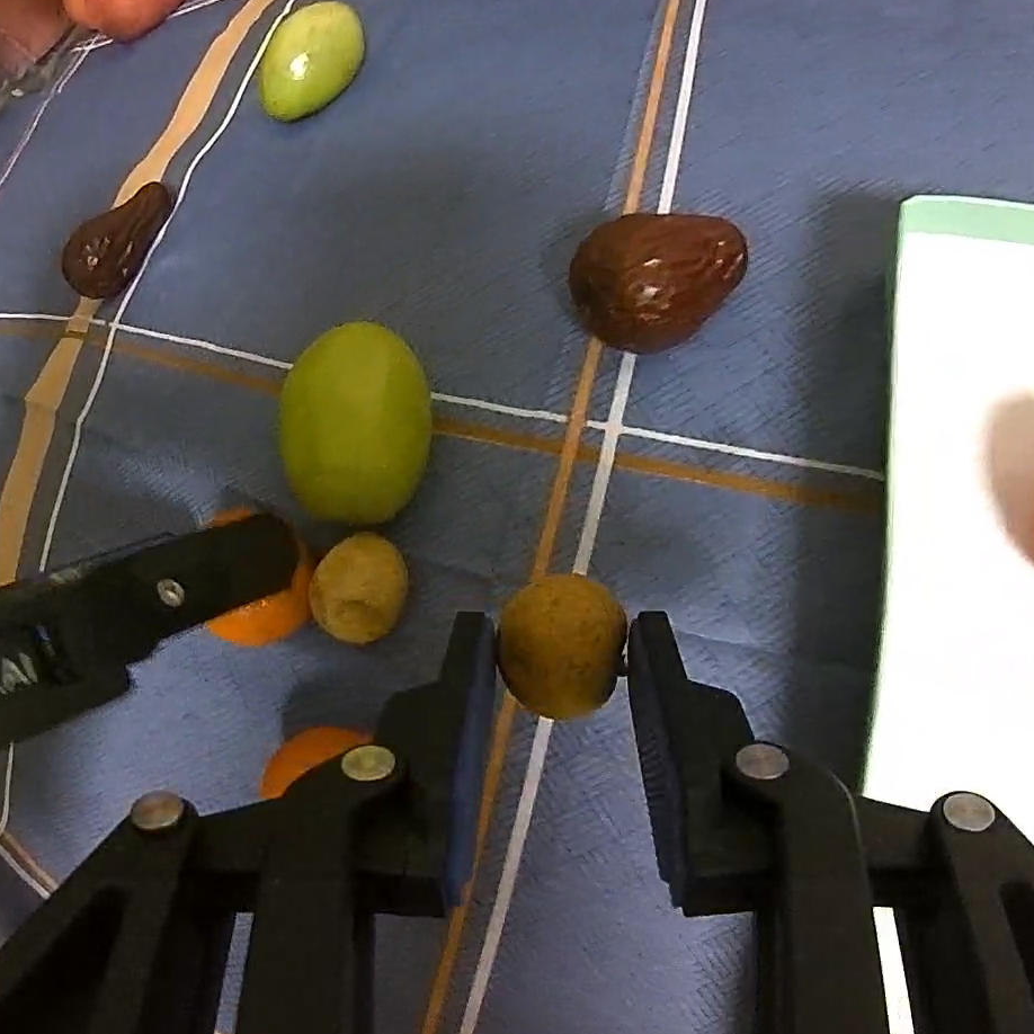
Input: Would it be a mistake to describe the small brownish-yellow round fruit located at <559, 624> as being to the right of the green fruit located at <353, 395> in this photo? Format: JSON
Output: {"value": "no"}
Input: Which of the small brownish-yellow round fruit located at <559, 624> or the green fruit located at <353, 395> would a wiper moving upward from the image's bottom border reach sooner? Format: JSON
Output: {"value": "the small brownish-yellow round fruit"}
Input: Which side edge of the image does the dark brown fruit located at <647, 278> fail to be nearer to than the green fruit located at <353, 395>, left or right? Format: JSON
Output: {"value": "left"}
